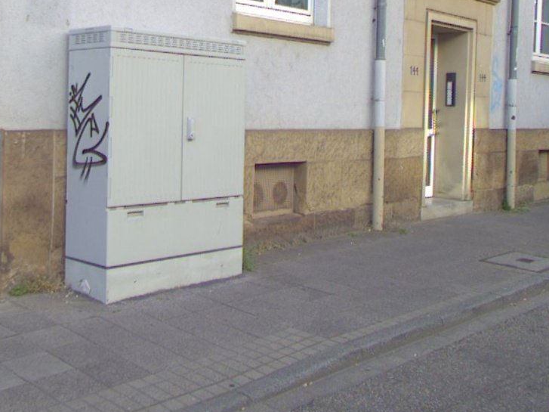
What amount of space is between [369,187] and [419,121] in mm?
1330

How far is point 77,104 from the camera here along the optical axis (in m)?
5.19

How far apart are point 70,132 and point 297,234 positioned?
2903mm

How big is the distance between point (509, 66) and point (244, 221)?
6.54 meters

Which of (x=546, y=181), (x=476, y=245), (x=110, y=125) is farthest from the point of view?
(x=546, y=181)

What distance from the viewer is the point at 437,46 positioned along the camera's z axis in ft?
34.4

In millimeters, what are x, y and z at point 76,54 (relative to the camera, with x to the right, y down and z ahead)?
(-1411, -1035, 5183)

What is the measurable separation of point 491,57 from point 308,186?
4354 millimetres

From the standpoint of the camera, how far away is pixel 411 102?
9121 millimetres

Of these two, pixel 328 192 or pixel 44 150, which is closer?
pixel 44 150

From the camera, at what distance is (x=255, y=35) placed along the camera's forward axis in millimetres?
6851

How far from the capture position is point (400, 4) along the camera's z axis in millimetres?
8756

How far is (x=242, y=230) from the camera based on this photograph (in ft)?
22.9

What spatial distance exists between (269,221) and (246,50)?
188 cm

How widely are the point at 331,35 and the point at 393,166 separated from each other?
1.91m

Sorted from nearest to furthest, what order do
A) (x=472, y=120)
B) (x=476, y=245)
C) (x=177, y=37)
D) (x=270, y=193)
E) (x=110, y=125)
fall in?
(x=110, y=125) < (x=177, y=37) < (x=270, y=193) < (x=476, y=245) < (x=472, y=120)

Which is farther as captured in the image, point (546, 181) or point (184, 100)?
point (546, 181)

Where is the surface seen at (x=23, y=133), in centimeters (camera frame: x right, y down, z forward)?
(-175, -47, 504)

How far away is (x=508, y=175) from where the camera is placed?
37.3 ft

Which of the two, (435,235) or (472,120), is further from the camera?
(472,120)

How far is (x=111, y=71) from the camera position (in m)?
4.93

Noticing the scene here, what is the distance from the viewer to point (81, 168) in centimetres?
524

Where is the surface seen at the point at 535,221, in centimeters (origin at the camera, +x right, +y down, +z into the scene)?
(317, 15, 985)
